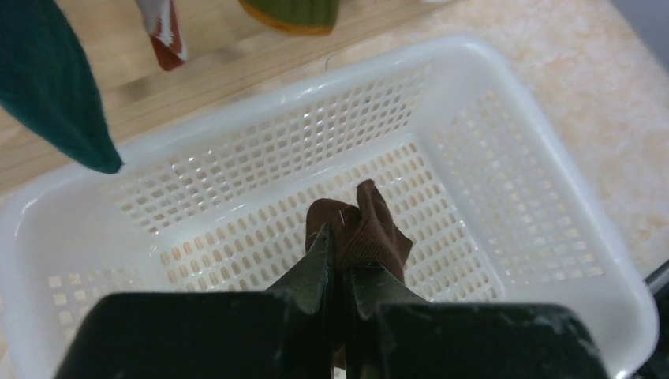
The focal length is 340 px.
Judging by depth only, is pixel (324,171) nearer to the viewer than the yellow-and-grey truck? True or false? I can't answer that: there isn't a yellow-and-grey truck in the photo.
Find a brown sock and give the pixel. (372,230)
